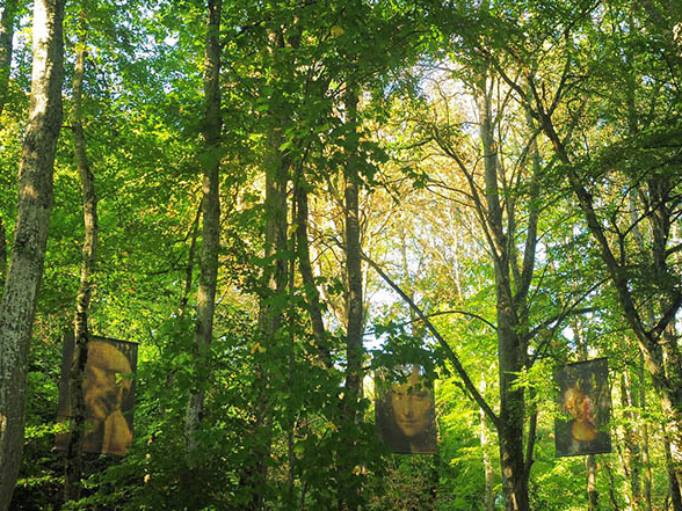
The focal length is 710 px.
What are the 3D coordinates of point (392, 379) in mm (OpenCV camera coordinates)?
(299, 710, 4075)

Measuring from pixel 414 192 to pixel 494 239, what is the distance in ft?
13.1

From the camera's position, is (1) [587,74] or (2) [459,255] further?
(2) [459,255]

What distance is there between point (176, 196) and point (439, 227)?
33.5ft

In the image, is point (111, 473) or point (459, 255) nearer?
point (111, 473)

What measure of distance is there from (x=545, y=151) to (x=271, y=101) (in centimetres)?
1243

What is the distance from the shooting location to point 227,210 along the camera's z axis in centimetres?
1017

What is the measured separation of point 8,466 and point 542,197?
9.00m

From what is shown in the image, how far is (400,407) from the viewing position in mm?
13202

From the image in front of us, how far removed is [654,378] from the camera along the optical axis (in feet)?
34.4

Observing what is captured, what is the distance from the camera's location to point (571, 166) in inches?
419

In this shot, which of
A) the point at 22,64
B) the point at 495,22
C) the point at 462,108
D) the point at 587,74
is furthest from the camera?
the point at 462,108

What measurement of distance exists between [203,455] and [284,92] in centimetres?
361

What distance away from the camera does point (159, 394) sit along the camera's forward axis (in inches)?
228

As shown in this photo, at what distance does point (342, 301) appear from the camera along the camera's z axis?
16.5 m

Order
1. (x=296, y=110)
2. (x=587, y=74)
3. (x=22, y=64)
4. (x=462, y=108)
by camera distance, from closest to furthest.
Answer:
(x=296, y=110) → (x=587, y=74) → (x=22, y=64) → (x=462, y=108)

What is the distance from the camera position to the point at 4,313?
22.9 feet

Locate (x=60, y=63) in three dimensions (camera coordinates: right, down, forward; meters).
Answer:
(-2.85, -1.98, 7.75)

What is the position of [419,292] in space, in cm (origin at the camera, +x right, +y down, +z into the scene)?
(228, 108, 2058)

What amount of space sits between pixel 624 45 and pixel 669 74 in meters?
1.27

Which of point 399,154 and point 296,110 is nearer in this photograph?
point 296,110

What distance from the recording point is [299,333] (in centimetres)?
431

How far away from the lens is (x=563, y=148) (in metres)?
11.1
